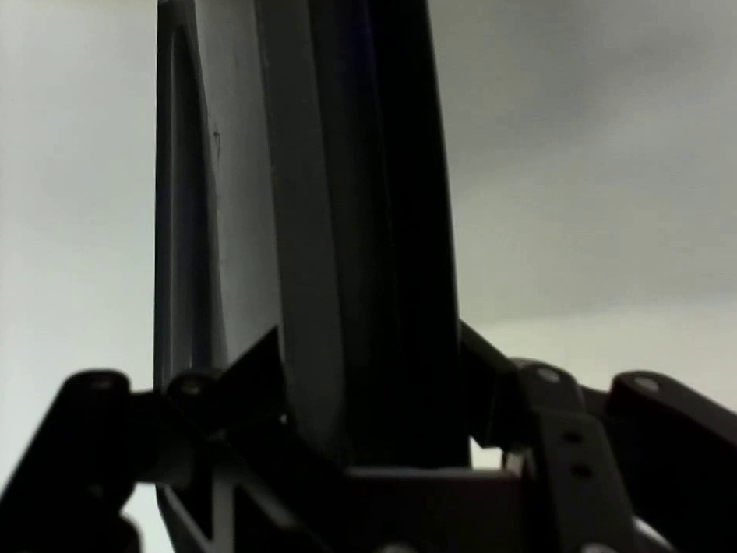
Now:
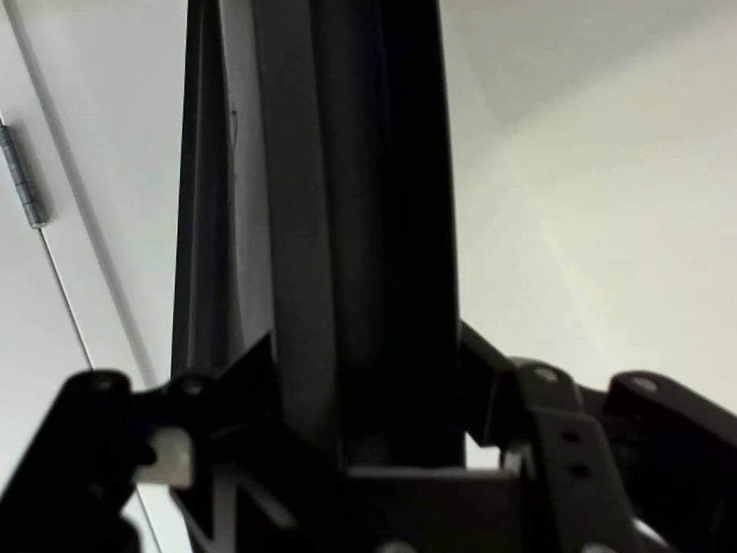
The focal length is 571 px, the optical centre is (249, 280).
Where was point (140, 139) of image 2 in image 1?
[53, 137]
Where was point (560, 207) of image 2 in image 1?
hidden
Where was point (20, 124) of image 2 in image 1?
out of view
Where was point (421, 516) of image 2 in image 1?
on the gripper
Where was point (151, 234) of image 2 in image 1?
[30, 230]
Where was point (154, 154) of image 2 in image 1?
[62, 155]
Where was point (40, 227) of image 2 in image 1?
out of view
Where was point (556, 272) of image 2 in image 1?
hidden
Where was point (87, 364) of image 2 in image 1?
out of view
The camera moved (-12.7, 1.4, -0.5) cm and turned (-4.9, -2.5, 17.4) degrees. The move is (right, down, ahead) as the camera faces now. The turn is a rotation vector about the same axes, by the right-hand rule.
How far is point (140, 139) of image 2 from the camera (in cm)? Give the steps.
Match in image 1: (53, 137)
Lens distortion: small
With the camera's turn undone = (53, 137) rotated by (4.9, 2.5, -17.4) degrees = (35, 150)
Parallax in x = 35 − 140 = -105 px
Pixels from centre = 35 − 249 = -214 px
Depth = (focal length × move right − pixels from centre × move ahead) / parallax = (571 × (-12.7) − (-214) × (-0.5)) / (-105) = (-7251.7 − 107) / (-105) = -7358.7 / (-105) = 70.1 cm
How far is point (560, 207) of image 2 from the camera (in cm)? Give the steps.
Match in image 1: hidden, so can't triangulate
Depth ≈ 67.7 cm
